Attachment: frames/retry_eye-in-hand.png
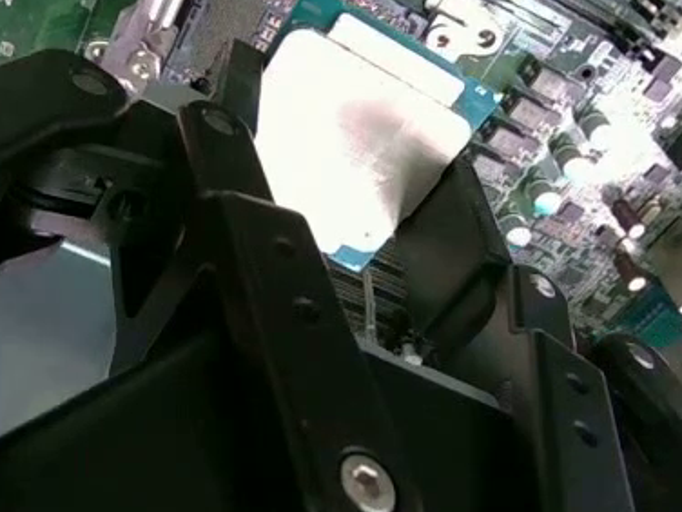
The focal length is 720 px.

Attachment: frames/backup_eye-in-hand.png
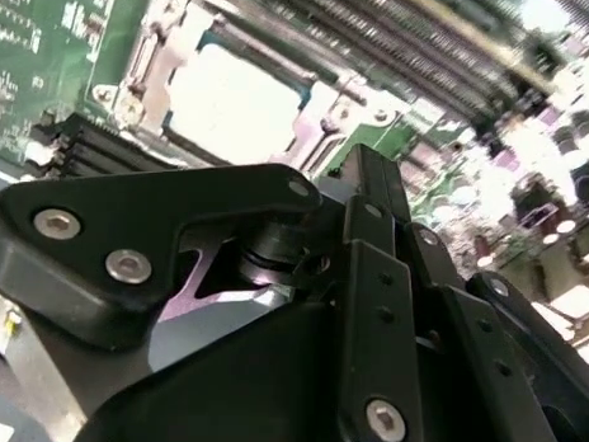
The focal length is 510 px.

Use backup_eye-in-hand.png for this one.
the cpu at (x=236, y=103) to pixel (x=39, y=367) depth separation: 11.3 cm
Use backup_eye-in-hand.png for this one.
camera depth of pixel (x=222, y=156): 20.6 cm
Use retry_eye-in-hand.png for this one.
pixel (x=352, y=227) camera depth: 16.3 cm
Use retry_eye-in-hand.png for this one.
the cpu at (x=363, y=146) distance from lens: 15.0 cm
